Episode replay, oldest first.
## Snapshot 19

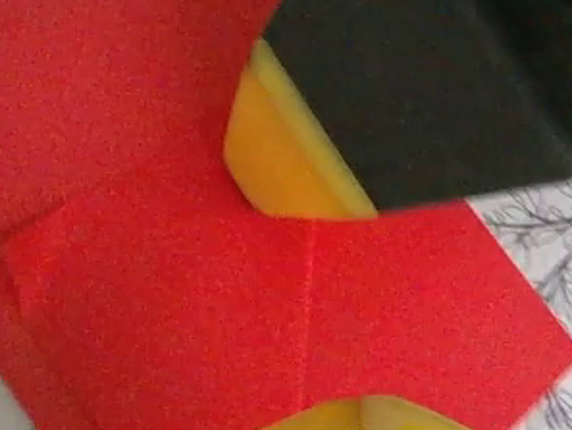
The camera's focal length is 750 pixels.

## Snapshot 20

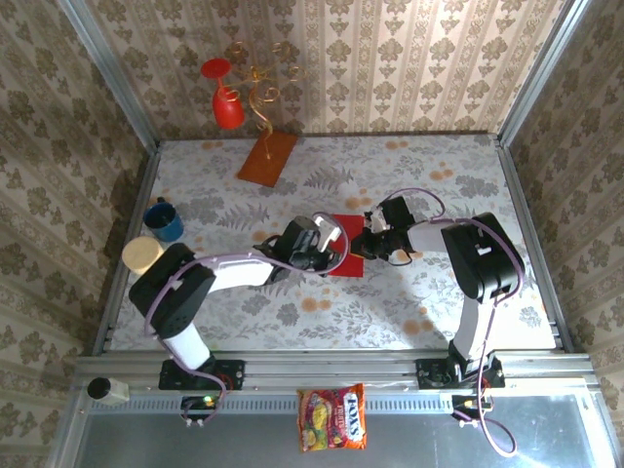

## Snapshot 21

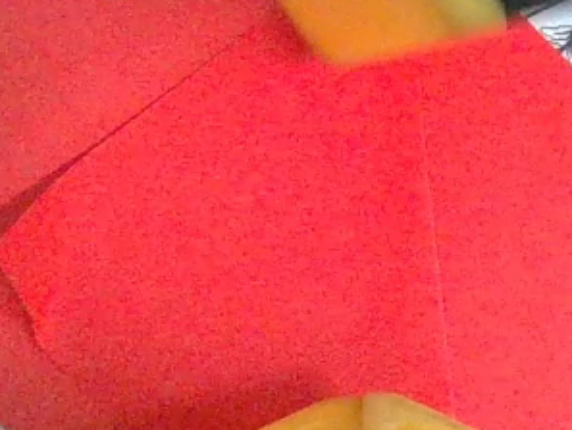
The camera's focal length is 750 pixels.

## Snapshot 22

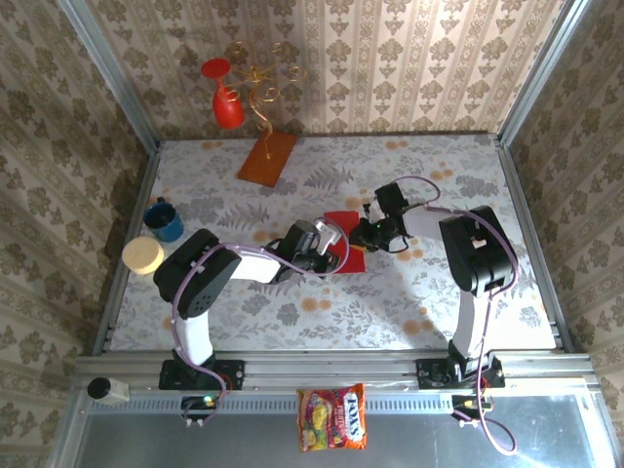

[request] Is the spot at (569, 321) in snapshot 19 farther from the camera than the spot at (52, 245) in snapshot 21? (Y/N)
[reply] Y
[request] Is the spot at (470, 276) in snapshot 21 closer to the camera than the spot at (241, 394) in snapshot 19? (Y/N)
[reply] Y
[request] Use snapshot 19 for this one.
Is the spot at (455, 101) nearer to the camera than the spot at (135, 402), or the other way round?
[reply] the spot at (455, 101)
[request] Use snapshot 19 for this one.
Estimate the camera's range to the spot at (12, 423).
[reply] about 13.7 cm
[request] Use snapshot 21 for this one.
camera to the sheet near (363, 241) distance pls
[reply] about 10.5 cm
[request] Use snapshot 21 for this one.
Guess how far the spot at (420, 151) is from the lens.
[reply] about 11.2 cm
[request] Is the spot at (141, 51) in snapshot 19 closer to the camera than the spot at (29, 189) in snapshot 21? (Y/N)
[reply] N
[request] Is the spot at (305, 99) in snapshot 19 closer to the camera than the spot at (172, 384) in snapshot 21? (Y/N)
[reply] N
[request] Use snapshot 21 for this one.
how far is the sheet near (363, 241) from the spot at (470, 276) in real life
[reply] about 1.7 cm
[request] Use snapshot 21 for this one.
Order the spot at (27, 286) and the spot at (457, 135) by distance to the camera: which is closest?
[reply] the spot at (27, 286)
